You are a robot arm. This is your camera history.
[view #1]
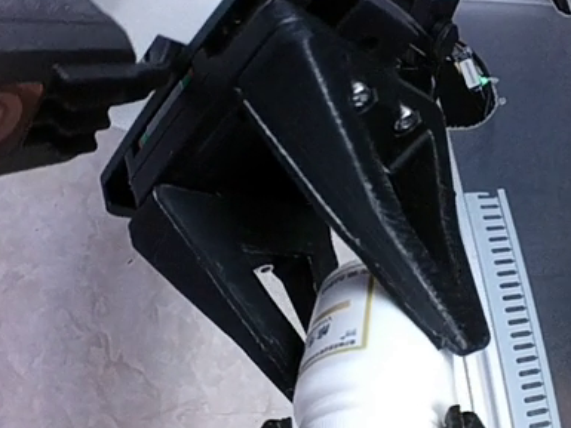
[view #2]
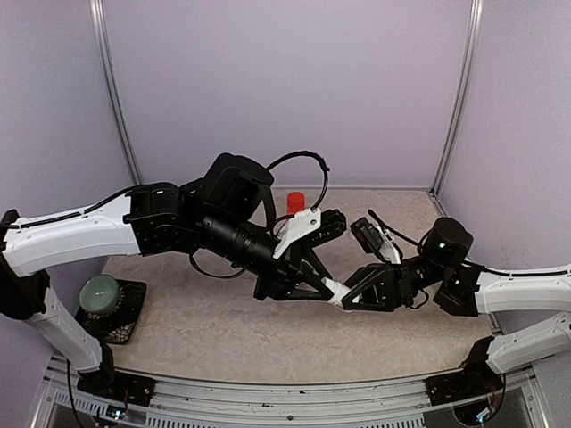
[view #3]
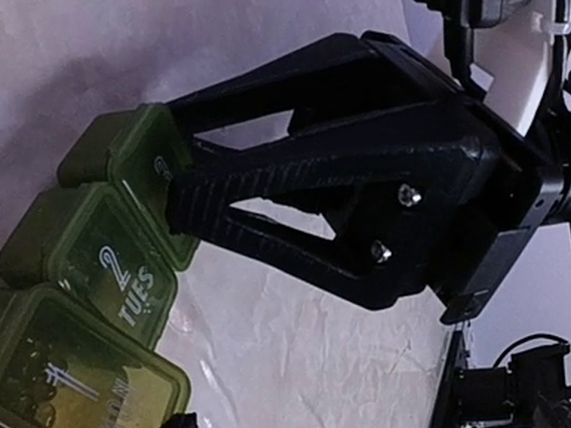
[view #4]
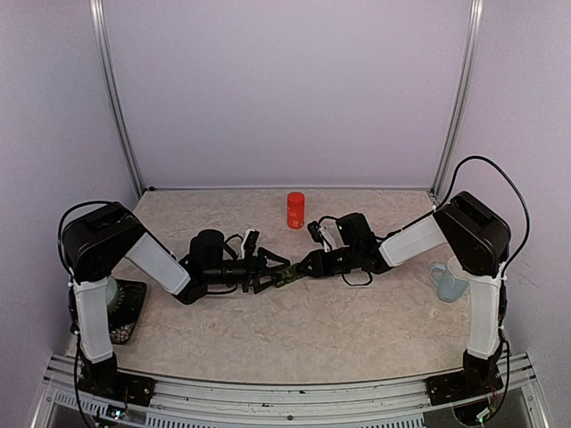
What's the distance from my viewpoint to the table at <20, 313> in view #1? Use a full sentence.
The estimated depth of the table at <20, 313> in view #1 from the camera is 410 mm.
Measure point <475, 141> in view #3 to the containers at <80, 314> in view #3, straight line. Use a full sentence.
Measured point to point, point <475, 141> in view #3 and the containers at <80, 314> in view #3 are 104 mm apart.
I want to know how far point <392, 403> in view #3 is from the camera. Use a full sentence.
From the lens, point <392, 403> in view #3 is about 367 mm away.
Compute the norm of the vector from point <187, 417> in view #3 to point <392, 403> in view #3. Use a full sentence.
The distance separating point <187, 417> in view #3 and point <392, 403> in view #3 is roughly 304 mm.
